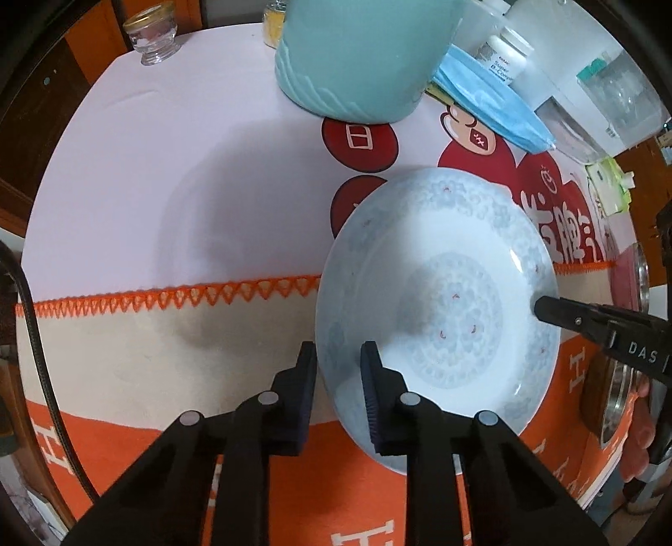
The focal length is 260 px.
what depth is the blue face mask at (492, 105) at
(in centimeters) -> I'd estimate 15.5 centimeters.
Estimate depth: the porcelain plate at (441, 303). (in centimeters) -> Roughly 13.9 centimeters.
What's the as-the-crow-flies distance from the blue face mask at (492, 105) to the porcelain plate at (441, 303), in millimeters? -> roughly 187 millimeters
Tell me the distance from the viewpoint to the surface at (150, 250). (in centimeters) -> The surface at (150, 250) sits about 11.5 centimeters away.
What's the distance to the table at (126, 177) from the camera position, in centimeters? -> It's roughly 11.7 centimeters from the lens.
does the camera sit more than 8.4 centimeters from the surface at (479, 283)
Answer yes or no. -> Yes.
